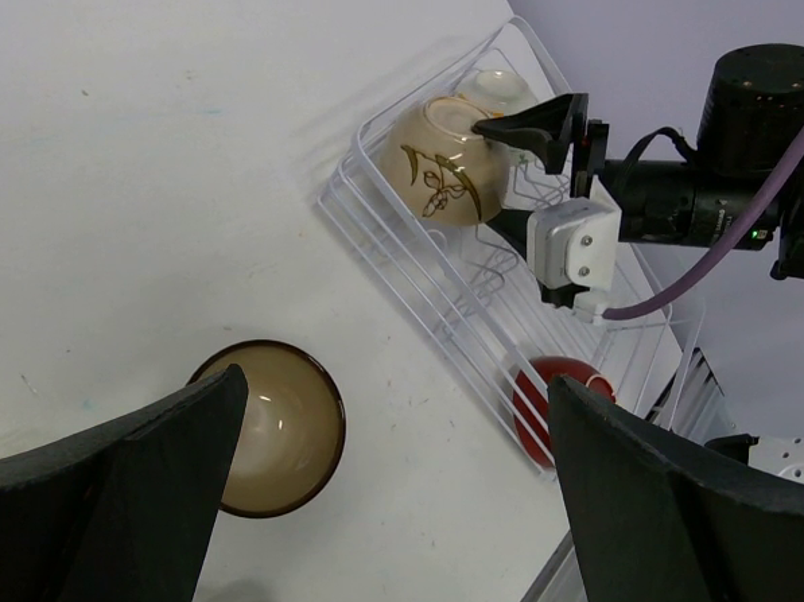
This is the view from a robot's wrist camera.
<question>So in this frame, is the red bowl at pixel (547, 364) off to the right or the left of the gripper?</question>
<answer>right</answer>
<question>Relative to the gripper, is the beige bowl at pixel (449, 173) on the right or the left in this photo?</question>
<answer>right</answer>
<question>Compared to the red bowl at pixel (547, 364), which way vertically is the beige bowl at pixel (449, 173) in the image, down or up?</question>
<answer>up</answer>
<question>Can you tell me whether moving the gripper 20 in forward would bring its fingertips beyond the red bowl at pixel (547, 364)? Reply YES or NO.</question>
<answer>YES</answer>
